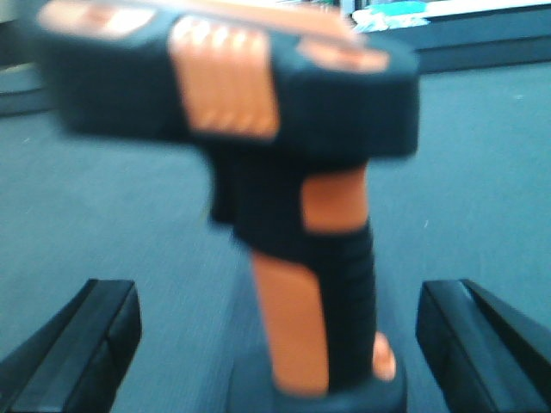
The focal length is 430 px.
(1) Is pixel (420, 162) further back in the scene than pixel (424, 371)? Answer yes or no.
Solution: Yes.
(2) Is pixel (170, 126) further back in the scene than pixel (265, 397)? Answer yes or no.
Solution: No.
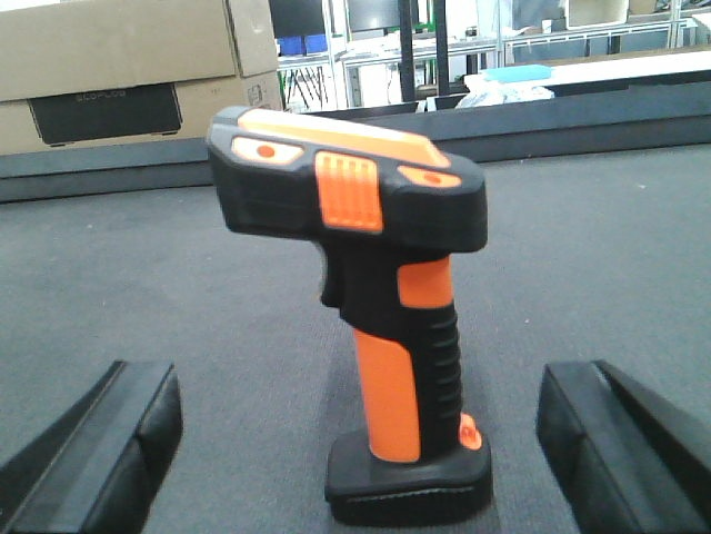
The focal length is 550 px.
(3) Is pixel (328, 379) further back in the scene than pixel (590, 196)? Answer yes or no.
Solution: No.
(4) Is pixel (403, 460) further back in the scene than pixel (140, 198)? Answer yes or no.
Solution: No.
